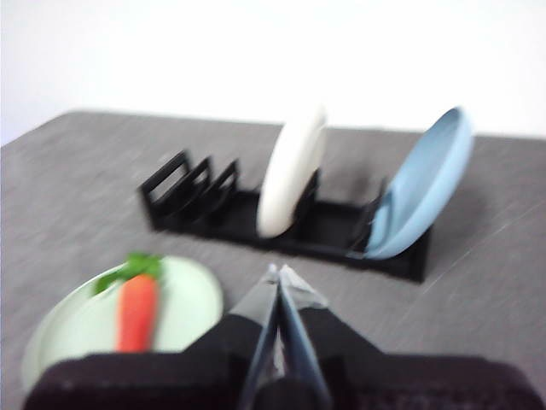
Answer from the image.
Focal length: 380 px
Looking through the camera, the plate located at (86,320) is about 45.6 centimeters away.
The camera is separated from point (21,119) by 109.0 centimeters.
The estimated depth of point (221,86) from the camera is 85.3 centimeters.
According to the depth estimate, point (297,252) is 51.7 centimeters from the camera.
